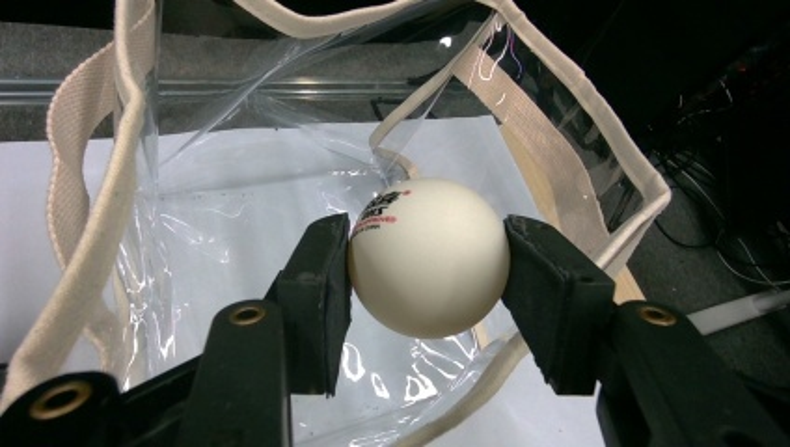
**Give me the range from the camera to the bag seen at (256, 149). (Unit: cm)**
35.8 cm from the camera.

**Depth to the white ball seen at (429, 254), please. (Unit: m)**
It's 0.085 m away.

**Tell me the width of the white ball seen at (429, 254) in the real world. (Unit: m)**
Just about 0.036 m.

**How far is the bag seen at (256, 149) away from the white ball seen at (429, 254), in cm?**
31.0 cm

